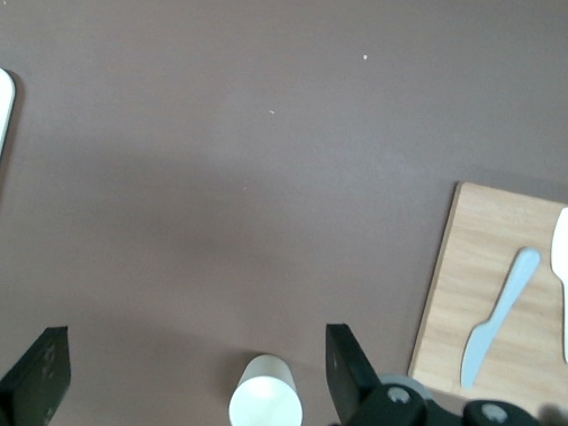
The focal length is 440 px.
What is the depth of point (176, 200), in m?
0.544
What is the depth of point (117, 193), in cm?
55.4
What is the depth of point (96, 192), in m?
0.558
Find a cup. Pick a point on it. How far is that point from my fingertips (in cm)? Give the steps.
Where the fingertips would meet: pixel (197, 332), depth ≈ 16.4 cm
Cup: pixel (264, 407), depth ≈ 46.3 cm
Ahead = object depth - fingertip depth = 46.3 - 16.4 = 29.9 cm
Right of the fingertips ≈ 5.2 cm
Down from the fingertips ≈ 19.0 cm
Distance = sqrt(ahead^2 + right^2 + down^2) = sqrt(29.9^2 + 5.2^2 + 19.0^2) = 35.8 cm
